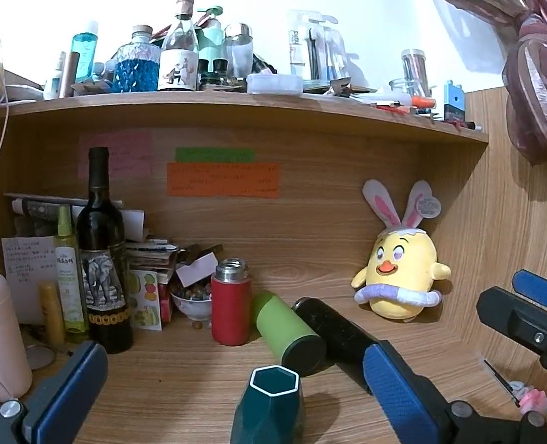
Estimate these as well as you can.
- The spot at pixel 274,336 or the spot at pixel 176,150, farther from camera?
a) the spot at pixel 176,150 b) the spot at pixel 274,336
- a
- At what distance from the camera does the spot at pixel 416,239 appear?
a) 6.1 inches b) 3.3 inches c) 21.2 inches d) 11.4 inches
- c
- Checking: how far is the spot at pixel 139,342 from the spot at pixel 229,228?
a) 5.1 inches b) 10.6 inches
- b
- Nearer to camera: the spot at pixel 221,305, or the spot at pixel 406,377?
a) the spot at pixel 406,377 b) the spot at pixel 221,305
- a
- The spot at pixel 139,342 or the spot at pixel 229,228: which one is nearer the camera?
a) the spot at pixel 229,228 b) the spot at pixel 139,342
- b
- Q: distance between the spot at pixel 406,377 and the spot at pixel 416,239?
a) 20.1 inches b) 10.8 inches
- a
- Distance between the spot at pixel 274,336 and the spot at pixel 221,305 please
a) 7.9 inches b) 2.4 inches c) 3.6 inches d) 5.3 inches
- c
